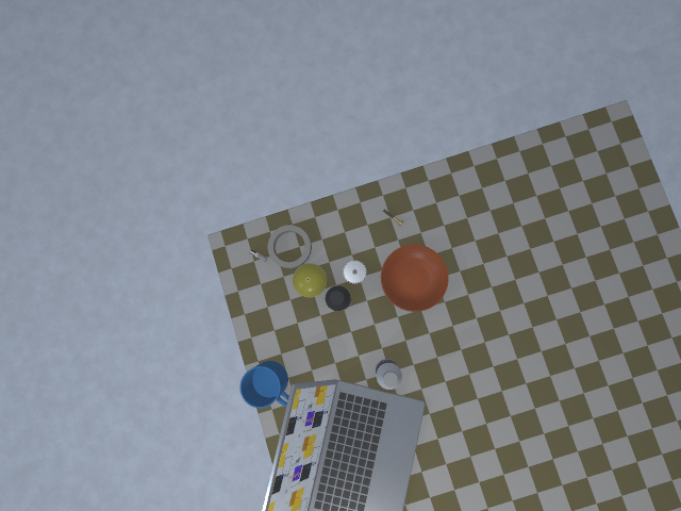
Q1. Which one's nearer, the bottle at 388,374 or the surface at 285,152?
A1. The bottle at 388,374

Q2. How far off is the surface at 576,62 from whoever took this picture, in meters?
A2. 2.05 m

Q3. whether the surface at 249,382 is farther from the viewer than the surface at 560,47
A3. No

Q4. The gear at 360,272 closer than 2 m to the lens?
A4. Yes

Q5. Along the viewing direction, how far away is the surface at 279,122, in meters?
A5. 2.09 m

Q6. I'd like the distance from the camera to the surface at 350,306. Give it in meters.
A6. 1.10 m

